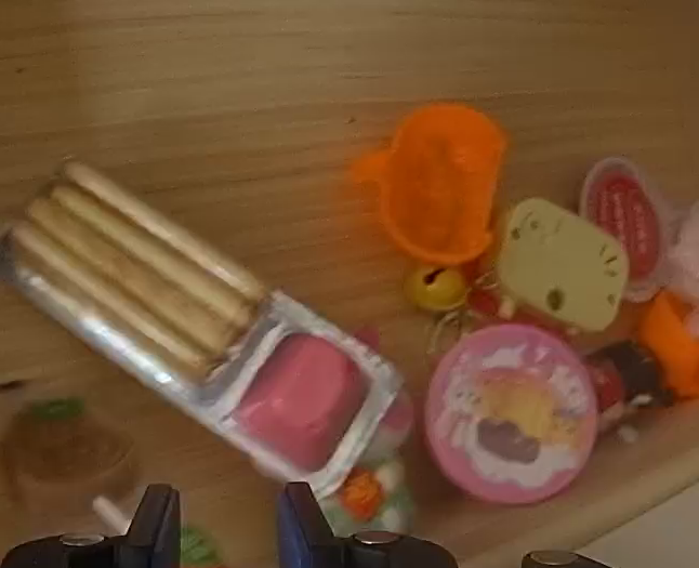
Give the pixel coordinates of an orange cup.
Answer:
(440, 184)

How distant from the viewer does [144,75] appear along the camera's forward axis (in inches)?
9.49

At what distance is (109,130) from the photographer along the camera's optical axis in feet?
0.770

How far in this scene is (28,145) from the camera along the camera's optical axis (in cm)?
22.3

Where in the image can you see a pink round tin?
(511, 411)

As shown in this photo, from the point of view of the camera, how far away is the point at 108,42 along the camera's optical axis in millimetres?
236

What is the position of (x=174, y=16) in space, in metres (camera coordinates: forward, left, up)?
(0.246, 0.054, 0.086)

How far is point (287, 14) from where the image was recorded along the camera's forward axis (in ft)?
0.867

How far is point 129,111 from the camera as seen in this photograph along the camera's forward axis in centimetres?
23.8

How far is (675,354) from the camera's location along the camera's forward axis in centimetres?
30.9

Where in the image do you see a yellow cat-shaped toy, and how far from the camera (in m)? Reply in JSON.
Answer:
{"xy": [565, 265], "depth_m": 0.301}

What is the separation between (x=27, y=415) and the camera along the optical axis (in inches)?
8.42
